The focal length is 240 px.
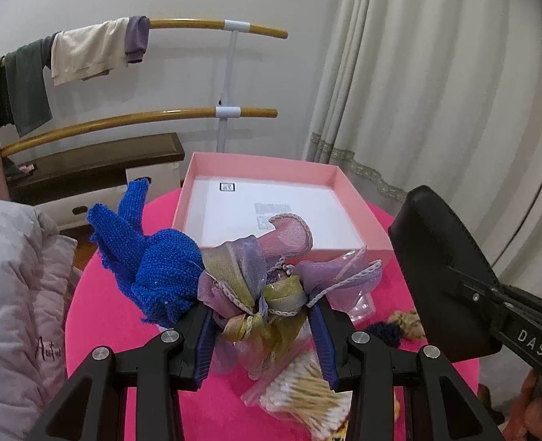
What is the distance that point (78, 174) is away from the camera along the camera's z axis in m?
0.830

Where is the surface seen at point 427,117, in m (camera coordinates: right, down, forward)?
(0.752, -0.488, 0.941)

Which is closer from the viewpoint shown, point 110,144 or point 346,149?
point 110,144

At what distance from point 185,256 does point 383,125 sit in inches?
54.12

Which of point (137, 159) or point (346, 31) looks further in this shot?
point (346, 31)

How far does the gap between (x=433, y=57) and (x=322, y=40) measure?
2.230 ft

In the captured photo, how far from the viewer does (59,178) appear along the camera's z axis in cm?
78.2

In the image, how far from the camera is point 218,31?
0.935 m

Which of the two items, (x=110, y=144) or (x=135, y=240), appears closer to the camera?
(x=135, y=240)

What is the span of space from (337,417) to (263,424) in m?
0.062

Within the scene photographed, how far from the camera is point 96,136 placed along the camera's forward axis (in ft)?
3.191

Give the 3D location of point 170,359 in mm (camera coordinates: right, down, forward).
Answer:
(-31, 44, 65)

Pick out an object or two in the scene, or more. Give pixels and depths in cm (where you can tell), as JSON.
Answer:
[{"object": "round pink table", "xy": [104, 330]}, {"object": "blue knitted glove", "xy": [152, 263], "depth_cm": 9.3}, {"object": "dark navy scrunchie", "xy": [385, 334]}, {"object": "open pink box", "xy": [353, 196]}]

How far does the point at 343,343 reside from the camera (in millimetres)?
73

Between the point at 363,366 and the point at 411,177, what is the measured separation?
4.234 ft

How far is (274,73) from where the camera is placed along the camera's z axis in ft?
4.034

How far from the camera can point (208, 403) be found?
0.156 m

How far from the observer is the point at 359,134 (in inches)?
50.94
